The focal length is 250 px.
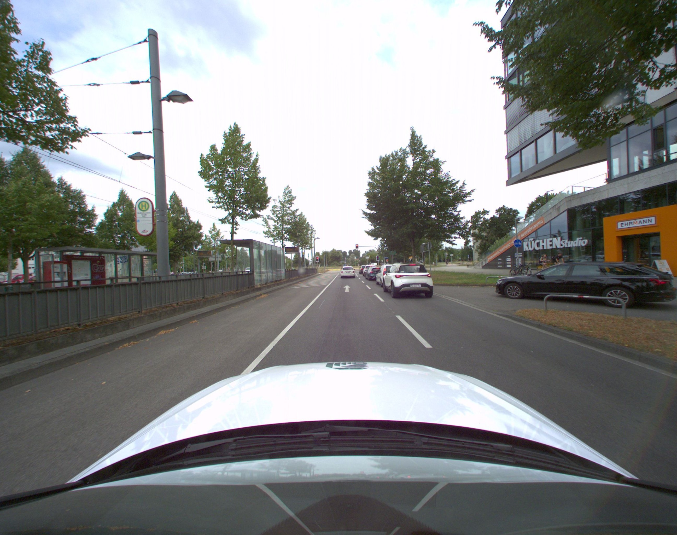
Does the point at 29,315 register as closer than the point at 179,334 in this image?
Yes

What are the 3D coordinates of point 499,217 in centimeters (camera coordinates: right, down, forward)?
(4670, -1440, 7555)

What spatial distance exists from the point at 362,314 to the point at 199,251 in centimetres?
2828

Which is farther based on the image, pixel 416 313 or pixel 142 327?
pixel 416 313

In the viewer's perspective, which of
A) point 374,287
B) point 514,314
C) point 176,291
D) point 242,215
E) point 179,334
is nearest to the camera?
point 179,334

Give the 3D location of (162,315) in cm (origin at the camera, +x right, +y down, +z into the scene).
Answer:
(-499, 135, 699)

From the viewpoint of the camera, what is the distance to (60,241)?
83.6ft

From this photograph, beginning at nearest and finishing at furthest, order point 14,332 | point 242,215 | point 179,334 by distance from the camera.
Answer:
point 14,332, point 179,334, point 242,215

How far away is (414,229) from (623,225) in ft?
44.1

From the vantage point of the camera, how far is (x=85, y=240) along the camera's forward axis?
2630cm

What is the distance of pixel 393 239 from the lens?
29658 mm

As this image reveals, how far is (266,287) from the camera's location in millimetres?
15829

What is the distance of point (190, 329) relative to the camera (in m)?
6.39

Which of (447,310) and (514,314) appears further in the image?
(447,310)

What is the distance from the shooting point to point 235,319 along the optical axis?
24.4 feet

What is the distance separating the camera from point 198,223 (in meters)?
43.7

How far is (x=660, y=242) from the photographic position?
585 inches

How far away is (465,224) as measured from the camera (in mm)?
22730

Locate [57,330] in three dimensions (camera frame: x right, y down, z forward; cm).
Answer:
(-531, 119, 471)

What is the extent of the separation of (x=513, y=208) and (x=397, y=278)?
247ft

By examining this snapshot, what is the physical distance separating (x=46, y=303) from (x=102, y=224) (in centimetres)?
3577

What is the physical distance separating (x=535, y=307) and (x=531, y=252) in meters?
23.0

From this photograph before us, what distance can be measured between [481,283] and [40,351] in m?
18.1
